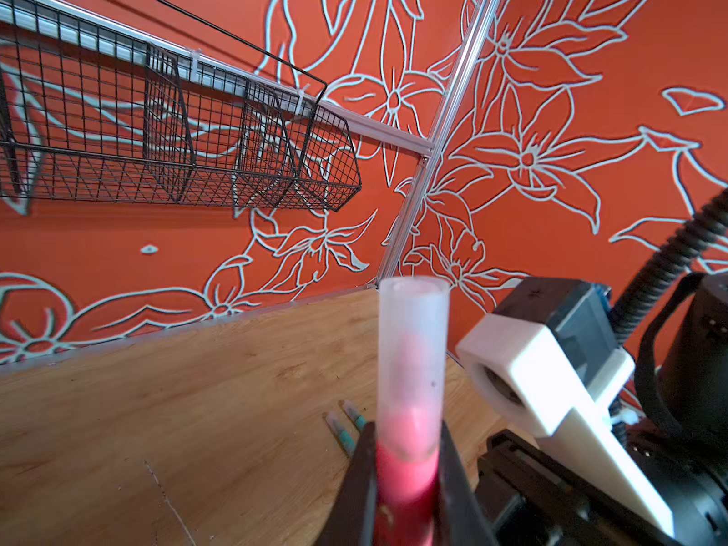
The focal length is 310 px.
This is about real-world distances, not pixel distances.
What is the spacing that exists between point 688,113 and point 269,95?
2.233 feet

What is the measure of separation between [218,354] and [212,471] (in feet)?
0.602

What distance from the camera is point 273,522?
376 millimetres

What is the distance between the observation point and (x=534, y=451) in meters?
0.141

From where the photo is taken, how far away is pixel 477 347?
10.1 centimetres

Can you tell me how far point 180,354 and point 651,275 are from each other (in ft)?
1.937

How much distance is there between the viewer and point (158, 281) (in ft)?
1.751

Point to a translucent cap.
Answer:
[412, 340]

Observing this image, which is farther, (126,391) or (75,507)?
(126,391)

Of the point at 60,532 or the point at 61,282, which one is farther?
the point at 61,282

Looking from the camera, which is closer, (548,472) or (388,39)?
(548,472)

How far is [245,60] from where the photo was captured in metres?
0.435

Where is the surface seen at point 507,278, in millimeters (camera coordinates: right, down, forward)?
(346, 12, 698)

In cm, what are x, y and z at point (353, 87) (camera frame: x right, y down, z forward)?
(-1.7, -32.1, 56.0)

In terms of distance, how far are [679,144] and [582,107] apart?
175 millimetres

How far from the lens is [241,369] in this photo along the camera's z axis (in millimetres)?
537

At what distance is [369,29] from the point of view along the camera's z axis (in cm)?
52.2

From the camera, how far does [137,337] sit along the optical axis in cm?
54.3
